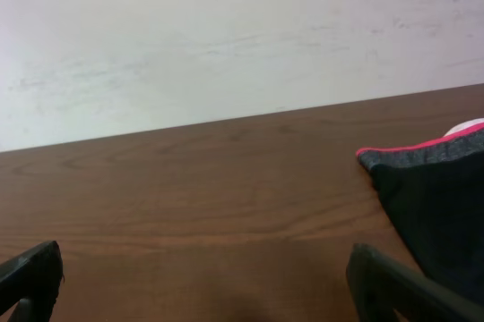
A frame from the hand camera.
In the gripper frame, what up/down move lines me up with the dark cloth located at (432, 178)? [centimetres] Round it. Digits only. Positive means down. 9
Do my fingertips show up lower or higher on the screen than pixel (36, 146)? lower
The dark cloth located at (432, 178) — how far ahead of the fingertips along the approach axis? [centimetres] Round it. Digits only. 23
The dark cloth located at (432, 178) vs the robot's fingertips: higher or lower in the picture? higher
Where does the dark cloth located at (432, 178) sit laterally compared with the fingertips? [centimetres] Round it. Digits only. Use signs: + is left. -26
